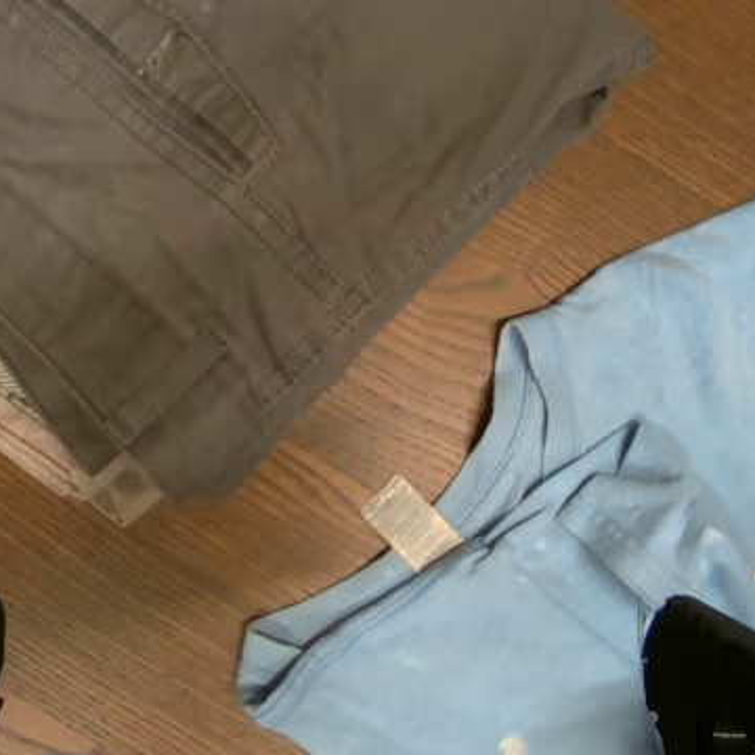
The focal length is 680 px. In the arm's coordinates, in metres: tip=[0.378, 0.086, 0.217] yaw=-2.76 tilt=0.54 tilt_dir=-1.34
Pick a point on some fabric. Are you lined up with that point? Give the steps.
Fabric: at (181, 179)
Spot straight below the gripper: (281, 485)
Gap right in the image ≈ -0.041 m
Gap up in the image ≈ 0.117 m
Image right, in the arm's axes = (cos(yaw), sin(yaw)) = (cos(-2.76), sin(-2.76)) = (-0.928, -0.372)
Image up, in the arm's axes = (-sin(yaw), cos(yaw)) = (0.372, -0.928)
Move = gap right * image right + gap up * image up = -0.041 * (-0.928, -0.372) + 0.117 * (0.372, -0.928) = (0.082, -0.093) m
New position = tip + move = (0.378, 0.086) + (0.082, -0.093) = (0.460, -0.007) m
Length of the move = sqrt(0.082^2 + (-0.093)^2) = 0.124 m
Lined up (within 0.02 m)? 0.124 >= 0.02, so no
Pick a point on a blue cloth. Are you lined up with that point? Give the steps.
Blue cloth: at (735, 458)
Spot straight below the gripper: (281, 485)
Gap right in the image ≈ 0.223 m
Gap up in the image ≈ 0.015 m
Image right, in the arm's axes = (cos(yaw), sin(yaw)) = (cos(-2.76), sin(-2.76)) = (-0.928, -0.372)
Image up, in the arm's axes = (-sin(yaw), cos(yaw)) = (0.372, -0.928)
Move = gap right * image right + gap up * image up = 0.223 * (-0.928, -0.372) + 0.015 * (0.372, -0.928) = (-0.201, -0.097) m
New position = tip + move = (0.378, 0.086) + (-0.201, -0.097) = (0.177, -0.011) m
Length of the move = sqrt((-0.201)^2 + (-0.097)^2) = 0.223 m
Lined up (within 0.02 m)? 0.223 >= 0.02, so no
